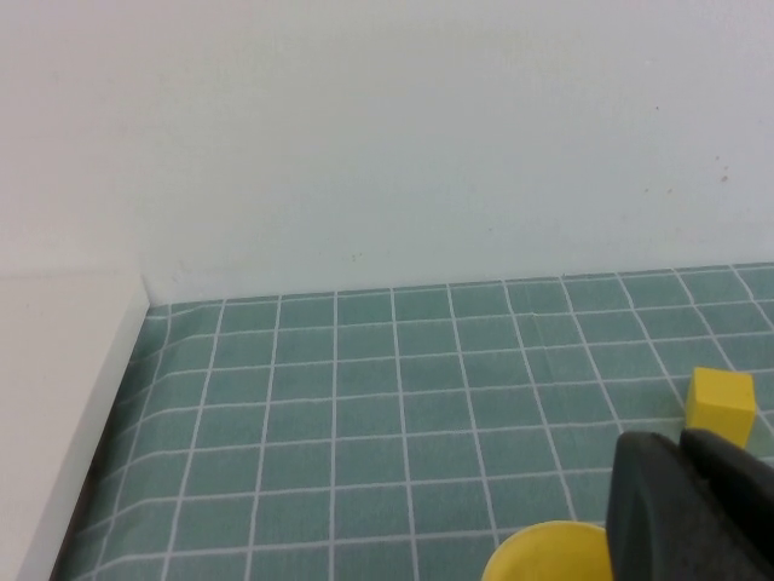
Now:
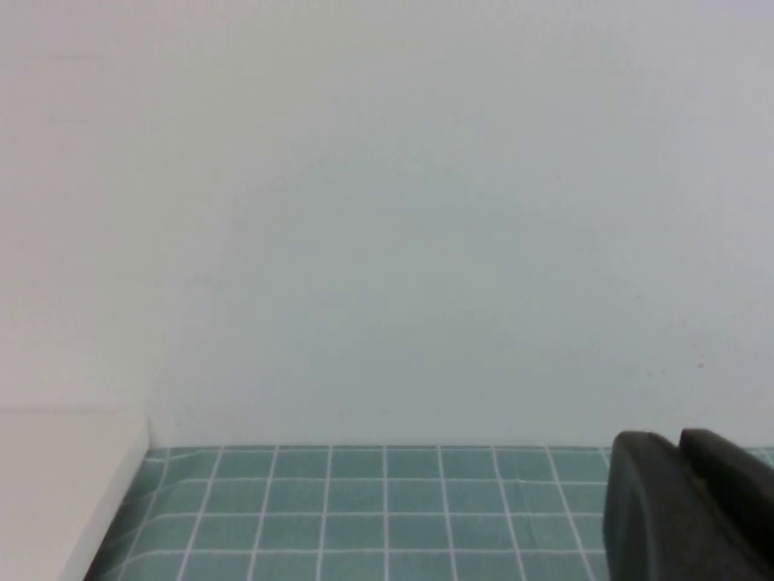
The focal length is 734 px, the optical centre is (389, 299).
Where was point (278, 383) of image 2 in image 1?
[275, 231]
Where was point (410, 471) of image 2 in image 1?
[420, 312]
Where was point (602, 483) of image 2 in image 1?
[620, 311]
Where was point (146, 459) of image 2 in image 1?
[148, 317]
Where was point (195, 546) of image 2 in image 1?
[208, 402]
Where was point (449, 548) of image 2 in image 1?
[464, 387]
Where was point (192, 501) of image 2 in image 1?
[200, 357]
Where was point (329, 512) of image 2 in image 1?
[340, 359]
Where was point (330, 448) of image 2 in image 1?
[335, 294]
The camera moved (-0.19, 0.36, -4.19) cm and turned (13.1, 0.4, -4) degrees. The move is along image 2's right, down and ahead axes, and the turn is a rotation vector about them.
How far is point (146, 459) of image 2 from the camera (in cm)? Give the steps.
Same point in image 1: (148, 317)
Lens distortion: small
Without the rotation = (148, 317) rotated by (-13.1, -0.4, 4) degrees = (128, 471)
Disparity in x = 128 - 146 = -18 px
Pixels from centre = 128 - 389 = -261 px
Depth = (focal length · move right - pixels from centre · move ahead) / disparity = (734 · (-0.19) - (-261) · (-4.19)) / (-18) = (-139.46 - 1093.59) / (-18) = -1233.05 / (-18) = 68.5 cm
